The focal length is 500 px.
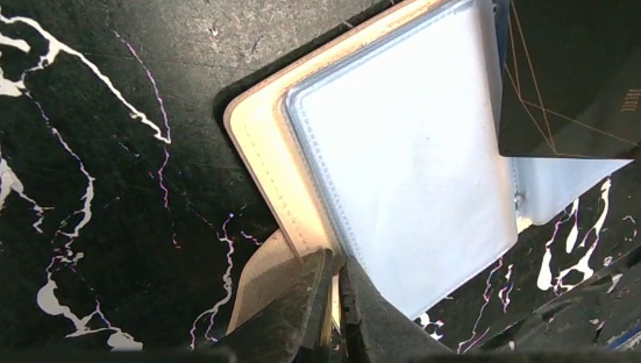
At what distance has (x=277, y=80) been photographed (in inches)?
4.58

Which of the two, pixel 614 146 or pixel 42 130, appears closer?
pixel 42 130

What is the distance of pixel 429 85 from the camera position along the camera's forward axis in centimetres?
13.2

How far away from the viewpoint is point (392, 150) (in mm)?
135

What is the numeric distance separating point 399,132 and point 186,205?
0.06m

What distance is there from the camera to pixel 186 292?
0.446 ft

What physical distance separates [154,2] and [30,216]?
5.2 cm

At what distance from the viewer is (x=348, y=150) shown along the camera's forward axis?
0.423 feet

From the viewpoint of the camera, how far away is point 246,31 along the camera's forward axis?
11.4 centimetres

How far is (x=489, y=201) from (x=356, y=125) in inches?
2.48

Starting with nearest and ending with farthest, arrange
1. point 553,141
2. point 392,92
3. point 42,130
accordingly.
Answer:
1. point 42,130
2. point 392,92
3. point 553,141

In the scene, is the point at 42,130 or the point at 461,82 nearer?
the point at 42,130

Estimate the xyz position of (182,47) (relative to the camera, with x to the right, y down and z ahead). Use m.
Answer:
(-0.029, -0.028, 0.109)

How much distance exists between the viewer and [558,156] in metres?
0.15

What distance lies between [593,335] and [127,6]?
0.29 meters

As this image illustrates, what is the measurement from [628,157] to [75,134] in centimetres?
14.7

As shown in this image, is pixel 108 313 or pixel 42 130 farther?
pixel 108 313

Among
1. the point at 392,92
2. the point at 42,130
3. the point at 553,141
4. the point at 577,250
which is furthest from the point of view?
the point at 577,250

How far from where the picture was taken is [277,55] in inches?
4.68

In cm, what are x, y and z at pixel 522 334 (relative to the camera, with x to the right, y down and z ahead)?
(10.0, 7.6, 24.1)

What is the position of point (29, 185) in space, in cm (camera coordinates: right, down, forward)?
(-6.1, 0.1, 10.7)

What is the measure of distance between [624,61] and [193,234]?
0.12 metres

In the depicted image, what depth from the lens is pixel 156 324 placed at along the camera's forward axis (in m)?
0.14
